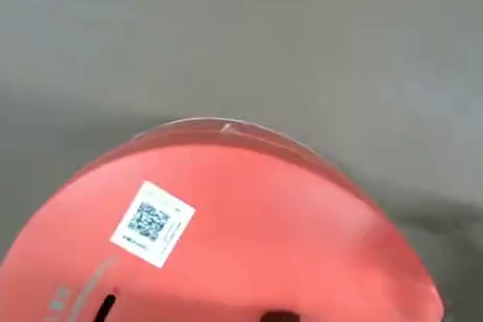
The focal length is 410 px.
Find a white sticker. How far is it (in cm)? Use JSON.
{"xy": [152, 221], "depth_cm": 14.5}
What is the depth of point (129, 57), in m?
0.294
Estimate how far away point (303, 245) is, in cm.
15.2
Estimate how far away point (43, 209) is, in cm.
14.1
